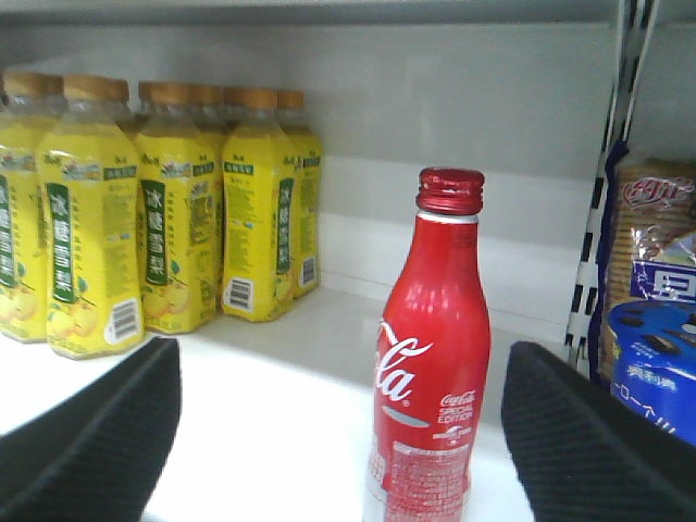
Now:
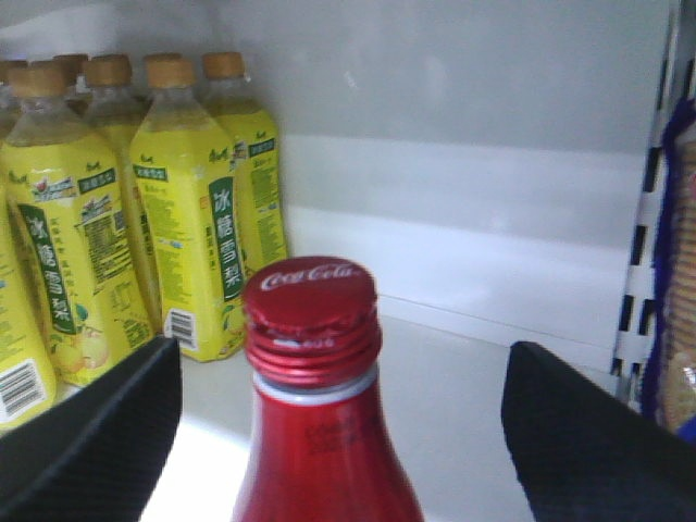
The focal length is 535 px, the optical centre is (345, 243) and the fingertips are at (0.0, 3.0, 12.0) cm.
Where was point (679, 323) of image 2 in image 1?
[614, 284]
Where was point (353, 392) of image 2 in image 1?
[471, 221]
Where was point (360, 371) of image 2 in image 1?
[473, 211]
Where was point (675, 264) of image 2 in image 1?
[613, 246]
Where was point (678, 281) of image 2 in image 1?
[613, 256]
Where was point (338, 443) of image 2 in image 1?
[462, 244]
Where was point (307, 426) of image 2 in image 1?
[449, 234]
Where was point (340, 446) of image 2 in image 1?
[462, 247]
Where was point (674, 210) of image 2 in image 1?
[612, 213]
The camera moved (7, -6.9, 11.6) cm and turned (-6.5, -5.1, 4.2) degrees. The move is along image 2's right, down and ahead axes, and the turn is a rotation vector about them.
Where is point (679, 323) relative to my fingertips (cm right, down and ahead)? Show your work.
In image 1: (614, 284)
Lens distortion: small
Corrected for the turn = (614, 284) rotated by (6.5, 5.1, -4.2) degrees = (677, 201)
Parallax in y = 201 - 323 = -122 px
Pixels from centre = 201 - 243 = -42 px
Depth = (focal length * move down - pixels from centre * move ahead) / parallax = (535 * (-6.9) - (-42) * 11.6) / (-122) = (-3691.5 - (-487.2)) / (-122) = -3204.3 / (-122) = 26.3 cm
Right of the camera: about 16.3 cm
Down from the camera: about 3.9 cm
From the fingertips = (right, down, depth) - fingertips = (16.3, 3.9, 26.3) - (0.0, 3.0, 12.0) = (16.3, 0.9, 14.3) cm
Between the fingers? no
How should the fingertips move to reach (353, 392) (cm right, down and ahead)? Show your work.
In image 1: (471, 221)
Lens distortion: small
Corrected for the turn = (471, 221) rotated by (6.5, 5.1, -4.2) degrees = (520, 147)
Parallax in y = 147 - 392 = -245 px
Pixels from centre = 147 - 243 = -96 px
Depth = (focal length * move down - pixels from centre * move ahead) / parallax = (535 * (-6.9) - (-96) * 11.6) / (-245) = (-3691.5 - (-1113.6)) / (-245) = -2577.9 / (-245) = 10.5 cm
Right of the camera = (x - centre x) * depth / focal length = (353 - 345) * 10.5 / 535 = 0.2 cm
Down from the camera = (y - centre y) * depth / focal length = (392 - 243) * 10.5 / 535 = 2.9 cm
From the fingertips = (right, down, depth) - fingertips = (0.2, 2.9, 10.5) - (0.0, 3.0, 12.0) = (0.2, -0.1, -1.5) cm
Between the fingers? yes
